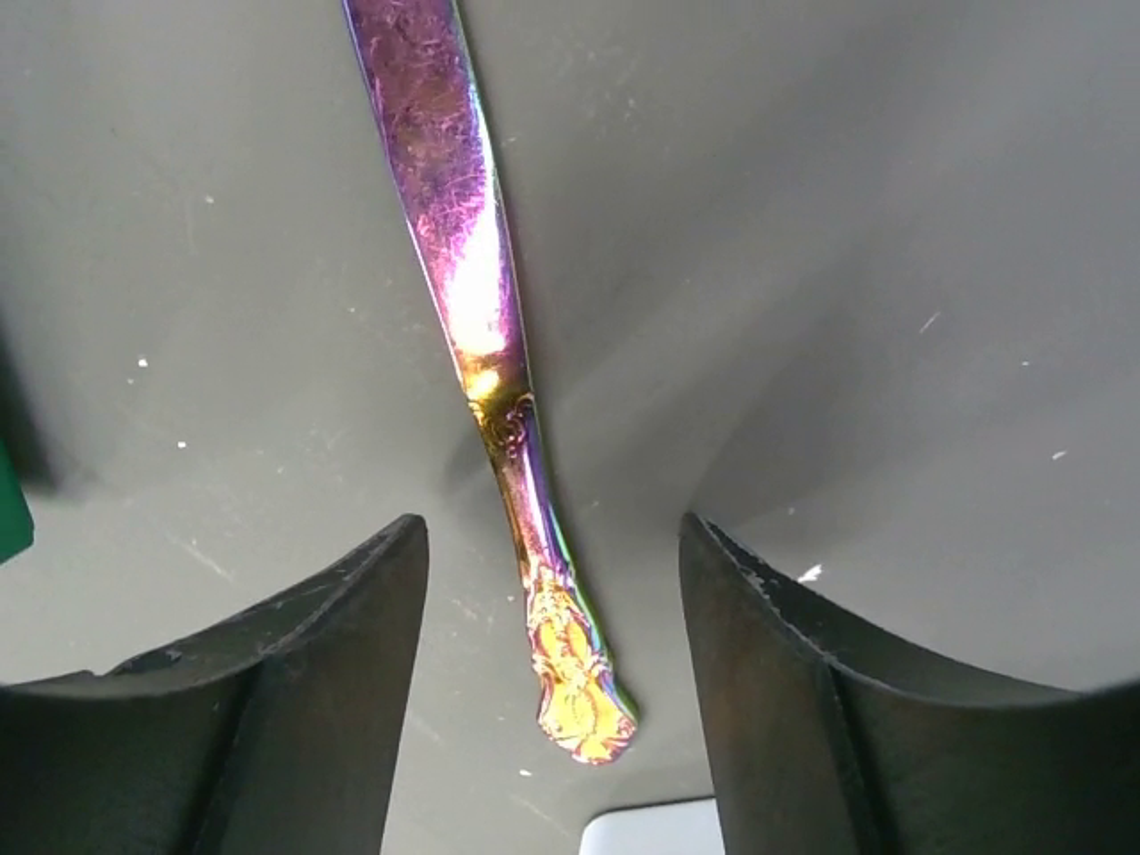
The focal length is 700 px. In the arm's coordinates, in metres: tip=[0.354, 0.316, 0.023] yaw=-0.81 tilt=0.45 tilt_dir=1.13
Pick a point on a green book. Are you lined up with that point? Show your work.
Green book: pixel (18, 529)
Going straight down, the gripper lands at: (556, 517)
Error right in the image ~ -0.132 m
Error up in the image ~ -0.012 m
Image right, in the arm's axes = (cos(yaw), sin(yaw)) = (cos(-0.81), sin(-0.81)) = (0.689, -0.724)
Image up, in the arm's axes = (-sin(yaw), cos(yaw)) = (0.724, 0.689)
Move = error right * image right + error up * image up = -0.132 * (0.689, -0.724) + (-0.012) * (0.724, 0.689) = (-0.100, 0.087) m
Target = tip + move = (0.354, 0.316) + (-0.100, 0.087) = (0.254, 0.403) m
Distance to move = sqrt((-0.100)**2 + 0.087**2) = 0.133 m
Lined up (within 0.02 m)? 0.133 >= 0.02, so no
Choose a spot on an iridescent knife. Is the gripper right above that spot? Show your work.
Iridescent knife: pixel (410, 40)
Going straight down, the gripper lands at: (556, 517)
Error right in the image ~ -0.024 m
Error up in the image ~ 0.092 m
Image right, in the arm's axes = (cos(yaw), sin(yaw)) = (cos(-0.81), sin(-0.81)) = (0.689, -0.724)
Image up, in the arm's axes = (-sin(yaw), cos(yaw)) = (0.724, 0.689)
Move = error right * image right + error up * image up = -0.024 * (0.689, -0.724) + 0.092 * (0.724, 0.689) = (0.050, 0.081) m
Target = tip + move = (0.354, 0.316) + (0.050, 0.081) = (0.404, 0.397) m
Distance to move = sqrt(0.050**2 + 0.081**2) = 0.095 m
Lined up (within 0.02 m)? 0.095 >= 0.02, so no
